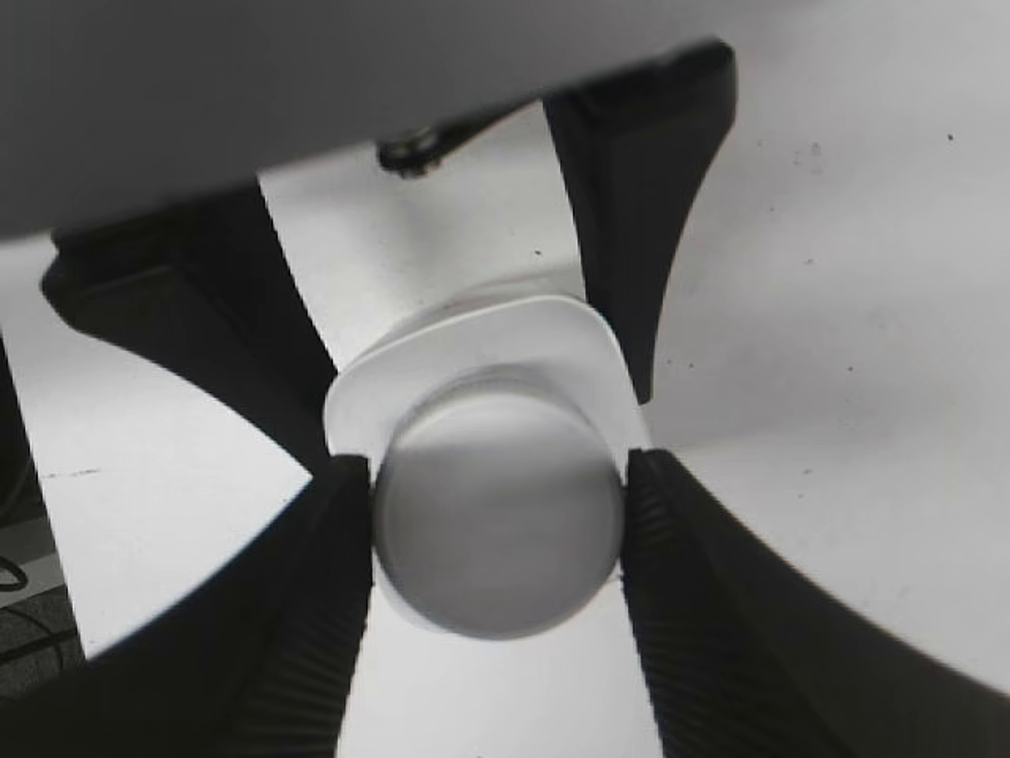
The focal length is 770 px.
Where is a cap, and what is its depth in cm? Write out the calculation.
Location: (494, 537)
Edges: (498, 378), (498, 638)
Span in the image = 638 - 378 = 260 px
True span ≈ 4.0 cm
Distance from the camera = focal length · true span / span in the image = 770 · 4.0 / 260 = 11.8 cm
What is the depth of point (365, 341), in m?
0.240
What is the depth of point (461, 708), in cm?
25.2
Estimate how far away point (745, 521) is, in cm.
24.2
